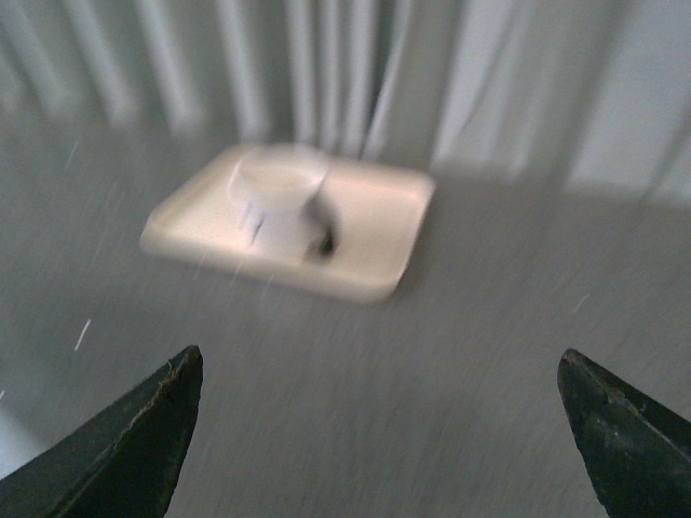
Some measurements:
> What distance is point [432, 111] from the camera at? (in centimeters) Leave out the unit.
53.6
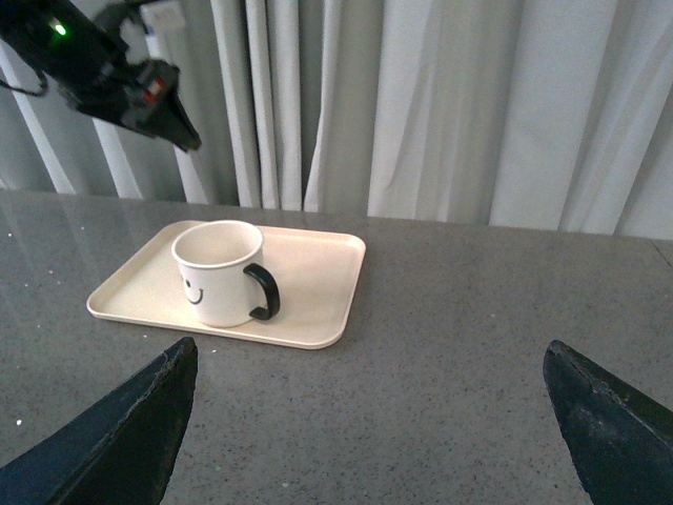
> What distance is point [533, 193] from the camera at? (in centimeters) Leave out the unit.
59.4
